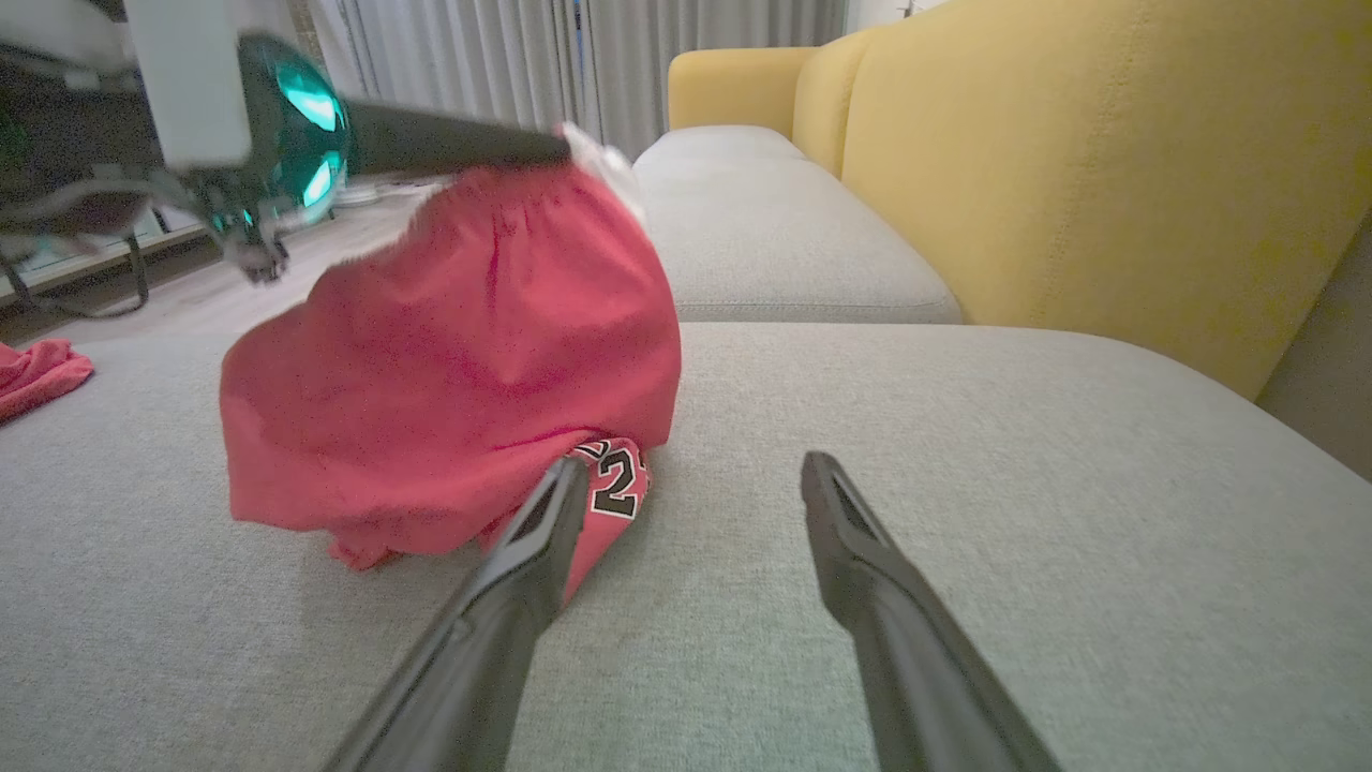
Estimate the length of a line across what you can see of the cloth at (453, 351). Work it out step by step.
Actual size ≈ 14.3 cm
Endpoints: (427, 554), (478, 166)
Size in pixels = √((478 - 427)² + (554 - 166)²) = 391 px
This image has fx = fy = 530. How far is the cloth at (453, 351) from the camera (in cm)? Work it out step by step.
Depth = focal length × actual size / size in pixels = 530 × 14.3 / 391 = 19.4 cm
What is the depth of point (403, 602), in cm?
20.0
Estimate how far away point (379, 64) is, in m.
3.18
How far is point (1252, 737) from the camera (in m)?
0.16
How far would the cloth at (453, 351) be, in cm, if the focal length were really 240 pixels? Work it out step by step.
Depth = focal length × actual size / size in pixels = 240 × 14.3 / 391 = 8.8 cm
